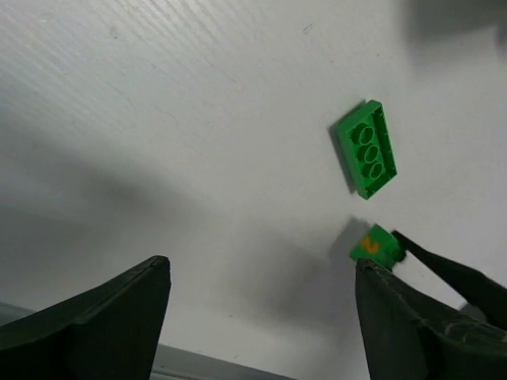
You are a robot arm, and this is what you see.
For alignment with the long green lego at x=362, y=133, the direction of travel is right.
